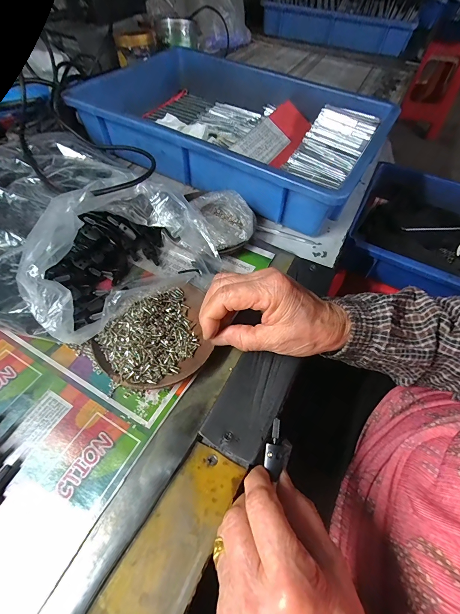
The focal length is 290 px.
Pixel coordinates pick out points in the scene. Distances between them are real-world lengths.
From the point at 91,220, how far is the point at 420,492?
16.62 inches

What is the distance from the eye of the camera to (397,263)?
1.510 feet

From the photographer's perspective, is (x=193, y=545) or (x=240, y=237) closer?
(x=193, y=545)

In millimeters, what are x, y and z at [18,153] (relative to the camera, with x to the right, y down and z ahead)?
(-253, -184, 349)

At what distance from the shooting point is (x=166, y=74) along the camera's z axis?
21.92 inches

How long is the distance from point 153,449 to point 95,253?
0.702ft

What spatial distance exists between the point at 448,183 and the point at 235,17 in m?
0.720

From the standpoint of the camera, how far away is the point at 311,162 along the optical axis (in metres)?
0.443

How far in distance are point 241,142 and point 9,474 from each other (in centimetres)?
46.3

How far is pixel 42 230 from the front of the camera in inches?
10.05

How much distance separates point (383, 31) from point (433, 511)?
3.733ft

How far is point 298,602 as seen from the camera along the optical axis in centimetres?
13.3

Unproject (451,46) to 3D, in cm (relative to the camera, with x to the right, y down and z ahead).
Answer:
(129.3, -151.9, 169.9)

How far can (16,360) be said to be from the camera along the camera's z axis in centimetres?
26.9

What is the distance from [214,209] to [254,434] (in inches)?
10.65

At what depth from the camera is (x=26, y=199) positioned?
1.025ft

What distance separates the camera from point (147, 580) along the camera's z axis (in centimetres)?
18.6

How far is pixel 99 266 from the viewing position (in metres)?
0.323

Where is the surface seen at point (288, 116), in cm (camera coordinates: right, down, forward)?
(10.1, -32.7, 50.0)

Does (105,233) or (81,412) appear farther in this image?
(105,233)

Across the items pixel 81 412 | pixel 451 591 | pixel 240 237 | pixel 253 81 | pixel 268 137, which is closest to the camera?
pixel 451 591

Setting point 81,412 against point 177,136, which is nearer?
point 81,412

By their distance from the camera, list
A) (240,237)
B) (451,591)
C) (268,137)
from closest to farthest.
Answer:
(451,591) → (240,237) → (268,137)
